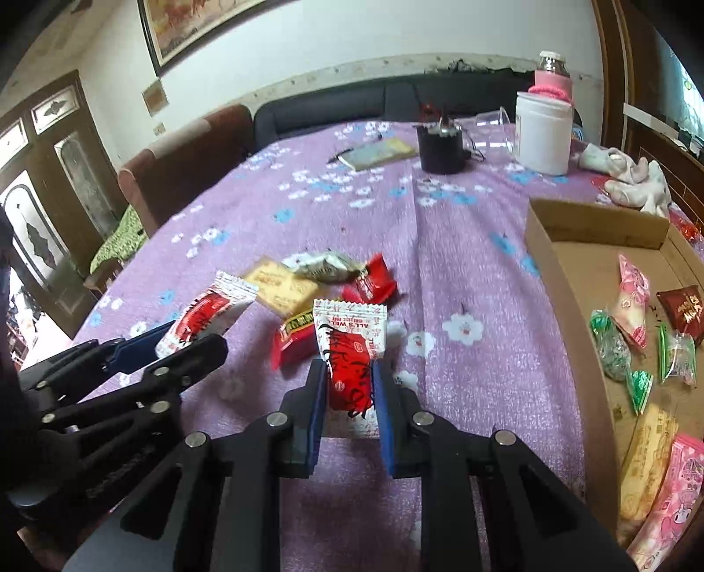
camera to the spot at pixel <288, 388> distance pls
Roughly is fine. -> About 150 millimeters.
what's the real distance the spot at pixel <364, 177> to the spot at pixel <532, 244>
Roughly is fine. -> Best guess: 232 millimeters.
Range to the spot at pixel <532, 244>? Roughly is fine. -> 172 millimeters from the camera.
